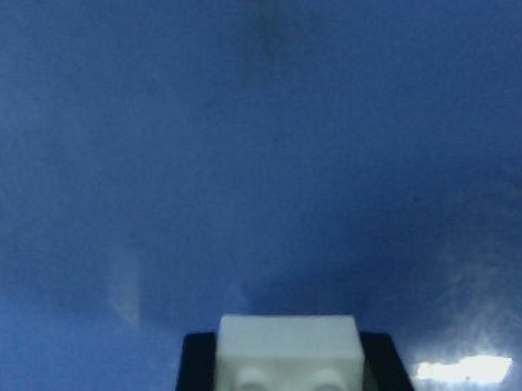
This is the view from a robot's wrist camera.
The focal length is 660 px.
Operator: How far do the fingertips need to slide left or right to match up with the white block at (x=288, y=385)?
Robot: My estimate is 0.002 m left.
